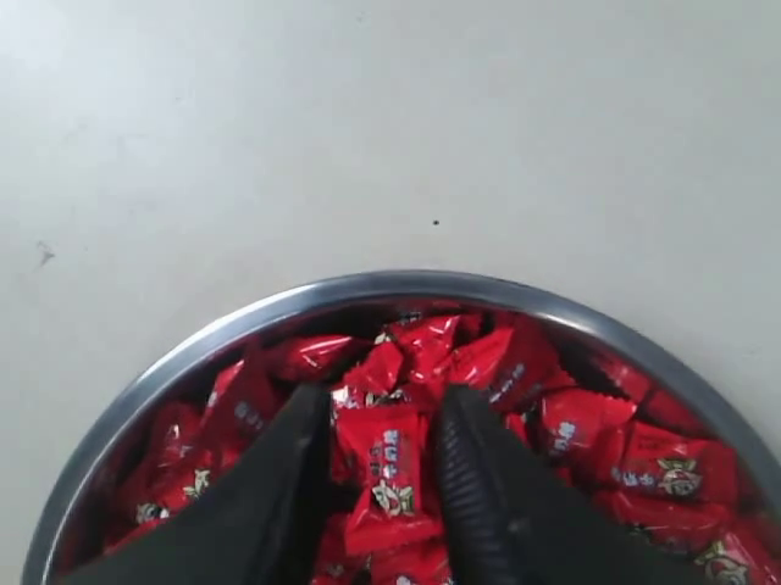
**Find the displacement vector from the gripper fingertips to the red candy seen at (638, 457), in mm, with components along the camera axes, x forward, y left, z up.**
59, -74, -24

